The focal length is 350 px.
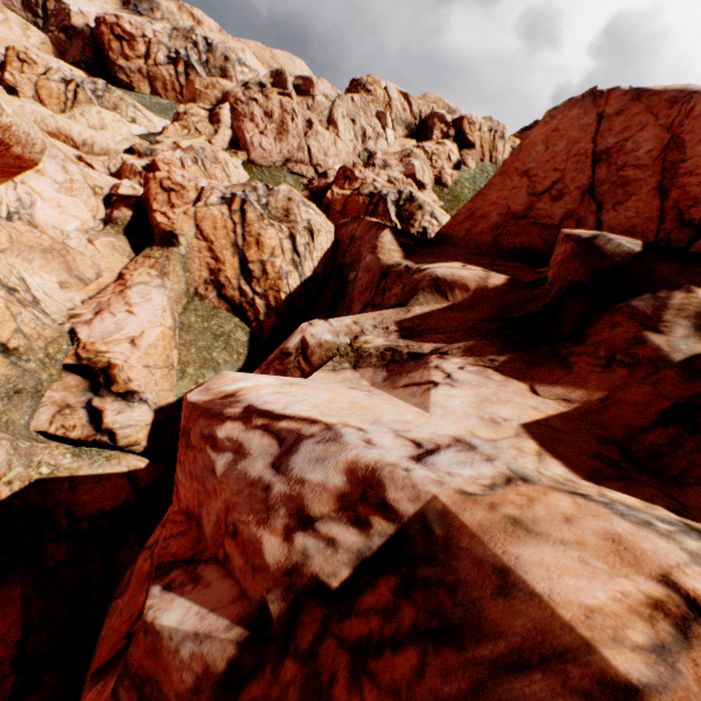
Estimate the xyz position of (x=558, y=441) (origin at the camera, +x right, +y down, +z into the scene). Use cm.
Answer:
(342, 151, 577)

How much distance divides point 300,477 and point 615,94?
26.9 metres

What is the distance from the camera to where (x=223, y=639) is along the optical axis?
3553mm

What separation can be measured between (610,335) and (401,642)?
830 cm

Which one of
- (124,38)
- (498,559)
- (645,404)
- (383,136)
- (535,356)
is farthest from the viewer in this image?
(124,38)

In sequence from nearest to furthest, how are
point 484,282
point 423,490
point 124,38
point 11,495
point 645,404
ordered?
point 423,490
point 645,404
point 11,495
point 484,282
point 124,38

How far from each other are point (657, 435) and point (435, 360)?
5038mm

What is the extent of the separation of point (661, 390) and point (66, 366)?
1830 centimetres

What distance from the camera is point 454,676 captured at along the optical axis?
7.73 feet

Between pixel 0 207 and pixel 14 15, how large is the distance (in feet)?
238

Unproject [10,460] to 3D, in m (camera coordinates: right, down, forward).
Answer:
(-9.94, 3.22, 10.24)

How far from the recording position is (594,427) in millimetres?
6301

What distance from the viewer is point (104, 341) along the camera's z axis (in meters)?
14.3

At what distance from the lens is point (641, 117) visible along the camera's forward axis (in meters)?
18.2

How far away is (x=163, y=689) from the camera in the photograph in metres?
3.52

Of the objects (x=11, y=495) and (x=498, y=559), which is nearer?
(x=498, y=559)

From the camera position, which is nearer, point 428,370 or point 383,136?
point 428,370

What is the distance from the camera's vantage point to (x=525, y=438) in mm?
5812

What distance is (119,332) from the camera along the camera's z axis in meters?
14.9

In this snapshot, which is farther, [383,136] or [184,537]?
[383,136]

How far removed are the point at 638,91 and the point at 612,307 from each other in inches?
725

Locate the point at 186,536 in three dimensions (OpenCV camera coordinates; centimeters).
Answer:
(-252, 286, 540)

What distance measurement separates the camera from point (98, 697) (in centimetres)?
476
